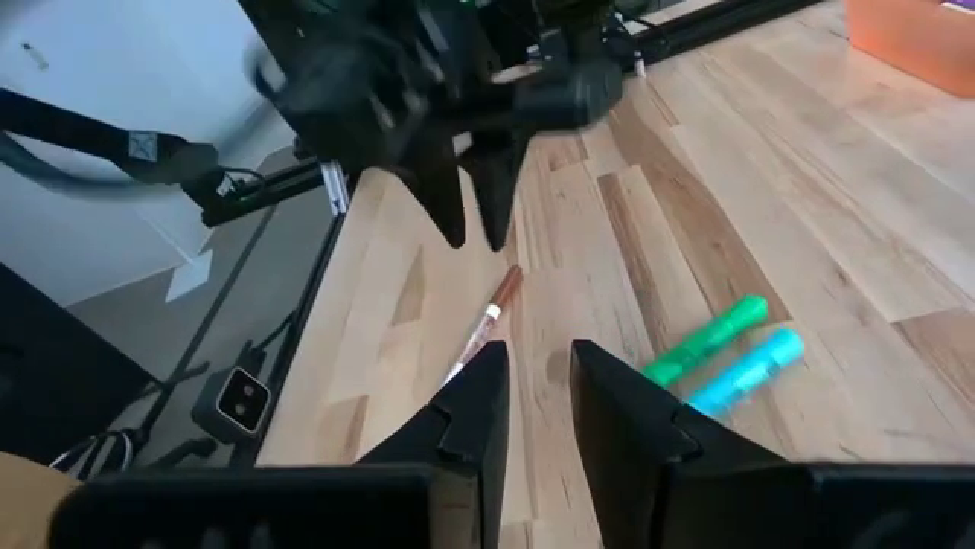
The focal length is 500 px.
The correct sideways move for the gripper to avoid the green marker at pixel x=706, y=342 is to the left.
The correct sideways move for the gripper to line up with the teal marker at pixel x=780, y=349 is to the right.
